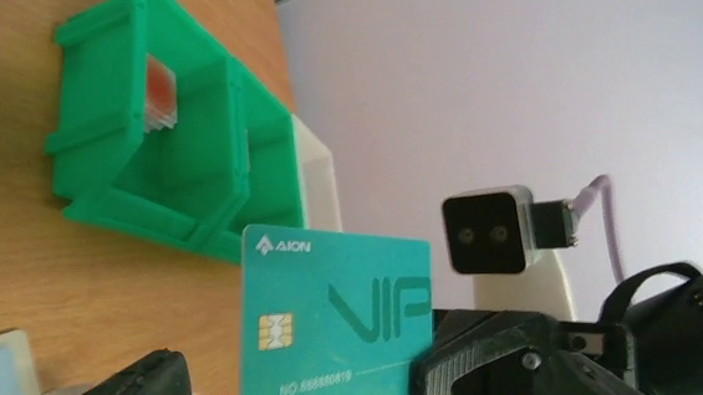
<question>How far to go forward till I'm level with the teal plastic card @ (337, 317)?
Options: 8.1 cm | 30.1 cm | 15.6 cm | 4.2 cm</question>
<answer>4.2 cm</answer>
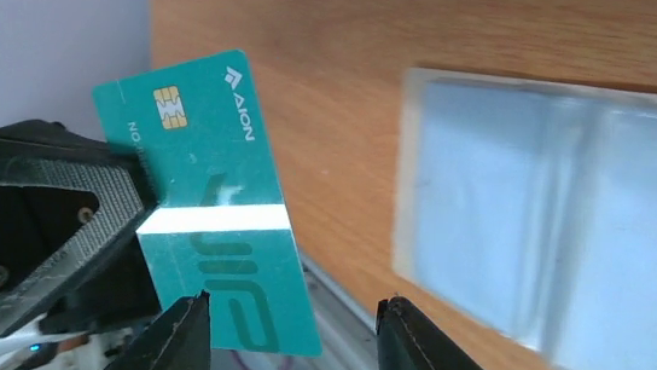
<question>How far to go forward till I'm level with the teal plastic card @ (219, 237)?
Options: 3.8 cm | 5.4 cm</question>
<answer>3.8 cm</answer>
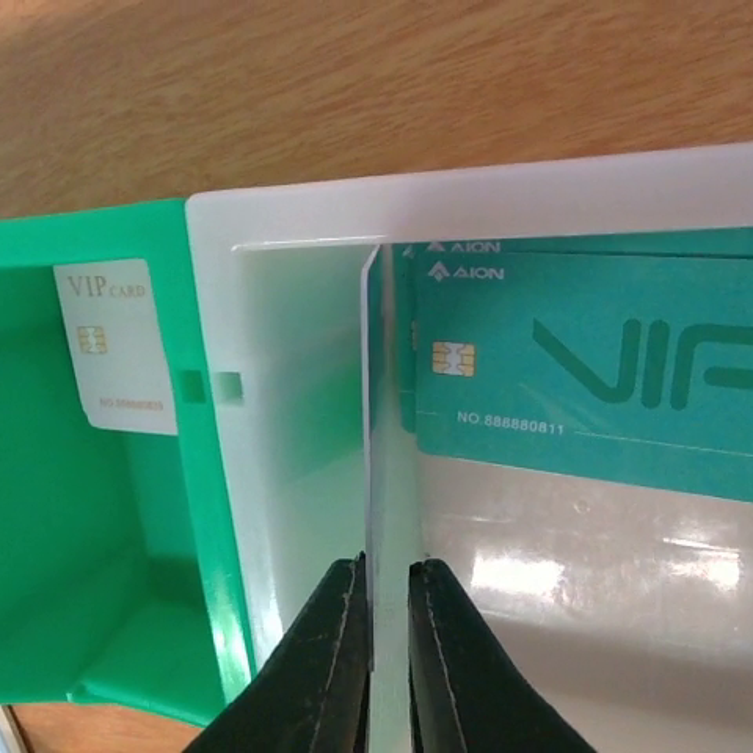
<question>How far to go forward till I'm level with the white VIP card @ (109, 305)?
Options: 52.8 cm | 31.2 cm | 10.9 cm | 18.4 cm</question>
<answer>10.9 cm</answer>
